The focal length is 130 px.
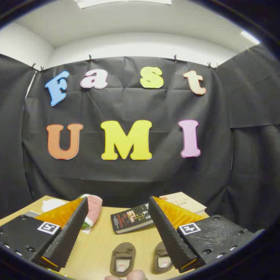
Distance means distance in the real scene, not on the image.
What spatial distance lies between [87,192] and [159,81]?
1122 millimetres

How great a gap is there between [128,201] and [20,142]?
42.47 inches

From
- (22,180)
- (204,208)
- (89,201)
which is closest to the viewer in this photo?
(204,208)

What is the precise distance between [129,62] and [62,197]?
1.416 meters

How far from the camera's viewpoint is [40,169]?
74.6 centimetres

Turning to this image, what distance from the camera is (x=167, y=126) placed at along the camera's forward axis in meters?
0.876

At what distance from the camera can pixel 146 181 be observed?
82.5 cm

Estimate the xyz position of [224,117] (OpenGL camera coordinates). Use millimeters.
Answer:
(758, 228, -895)

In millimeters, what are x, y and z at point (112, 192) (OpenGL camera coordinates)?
(-187, -430, -801)

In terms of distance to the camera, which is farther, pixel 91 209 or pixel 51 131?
pixel 51 131

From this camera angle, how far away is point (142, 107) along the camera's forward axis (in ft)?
2.838

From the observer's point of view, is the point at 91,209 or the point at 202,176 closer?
the point at 91,209

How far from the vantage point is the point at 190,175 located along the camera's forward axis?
0.859m

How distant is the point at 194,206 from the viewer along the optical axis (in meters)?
0.501

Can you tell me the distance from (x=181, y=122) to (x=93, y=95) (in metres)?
0.696

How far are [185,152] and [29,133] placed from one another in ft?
4.184

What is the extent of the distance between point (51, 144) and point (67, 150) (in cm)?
16.5

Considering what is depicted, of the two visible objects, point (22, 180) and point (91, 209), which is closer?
point (91, 209)

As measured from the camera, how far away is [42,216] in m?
0.067

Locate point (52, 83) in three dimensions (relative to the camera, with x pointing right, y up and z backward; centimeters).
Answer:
(-79.0, 62.5, -84.0)

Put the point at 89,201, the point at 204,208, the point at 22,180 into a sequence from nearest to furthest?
the point at 204,208 → the point at 89,201 → the point at 22,180

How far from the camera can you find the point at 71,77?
85.9cm

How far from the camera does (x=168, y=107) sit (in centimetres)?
88.5
